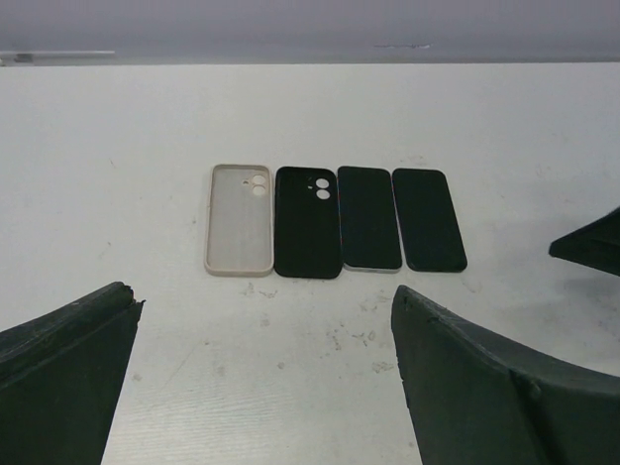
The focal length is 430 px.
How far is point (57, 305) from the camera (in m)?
0.43
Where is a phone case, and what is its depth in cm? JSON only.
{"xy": [238, 247], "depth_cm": 48.5}
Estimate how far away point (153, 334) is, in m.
0.42
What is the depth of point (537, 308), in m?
0.48
